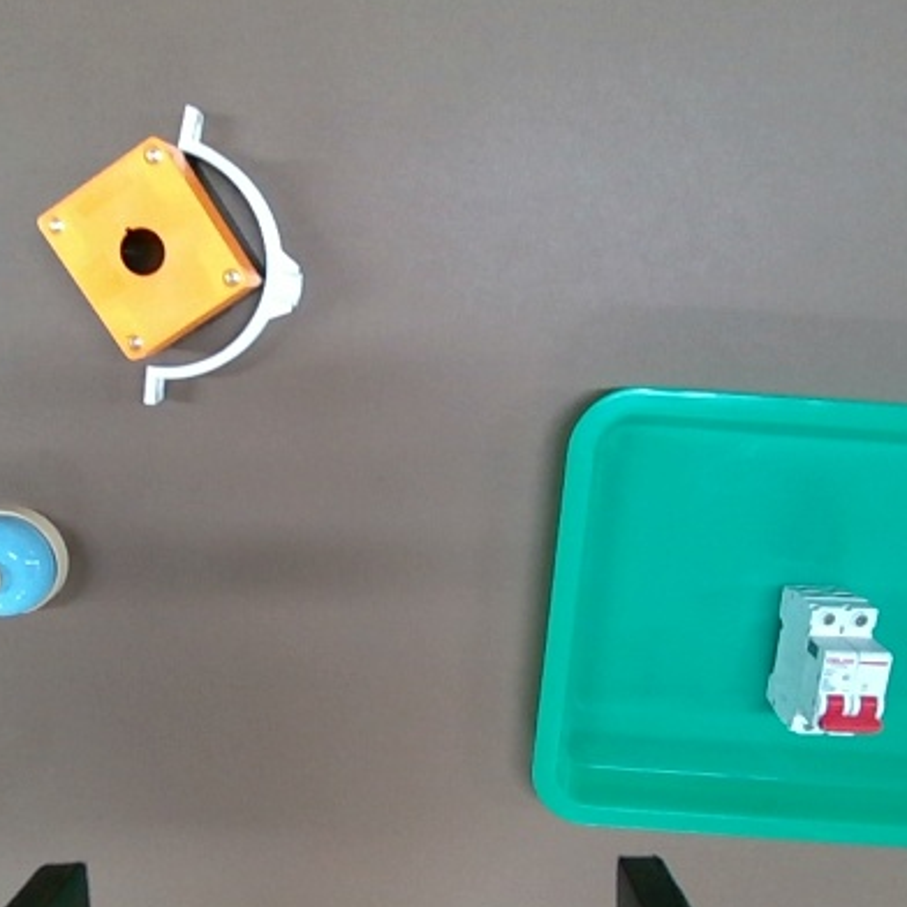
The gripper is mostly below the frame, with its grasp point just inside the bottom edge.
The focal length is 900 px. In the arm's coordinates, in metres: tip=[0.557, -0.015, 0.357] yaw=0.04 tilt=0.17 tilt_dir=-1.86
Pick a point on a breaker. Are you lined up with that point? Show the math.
Breaker: pixel (831, 667)
Spot straight below the gripper: (421, 478)
Error right in the picture ≈ 0.218 m
Error up in the picture ≈ -0.089 m
Picture right, in the arm's axes = (cos(yaw), sin(yaw)) = (cos(0.04), sin(0.04)) = (0.999, 0.040)
Picture up, in the arm's axes = (-sin(yaw), cos(yaw)) = (-0.040, 0.999)
Move = error right · picture right + error up · picture up = 0.218 · (0.999, 0.040) + (-0.089) · (-0.040, 0.999) = (0.221, -0.080) m
Goal = tip + move = (0.557, -0.015) + (0.221, -0.080) = (0.778, -0.095) m
Length of the move = √(0.221² + (-0.080)²) = 0.235 m
Lined up (within 0.02 m)? 0.235 ≥ 0.02, so no
